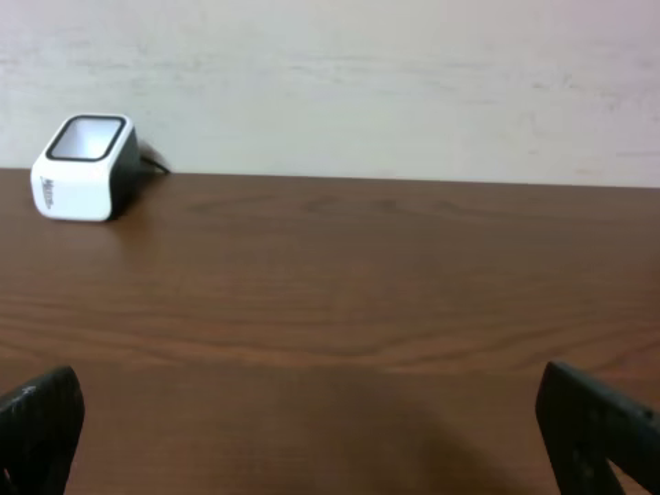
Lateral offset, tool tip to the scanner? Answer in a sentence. It's 232 mm left.
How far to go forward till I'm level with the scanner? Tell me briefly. 380 mm from the fingertips.
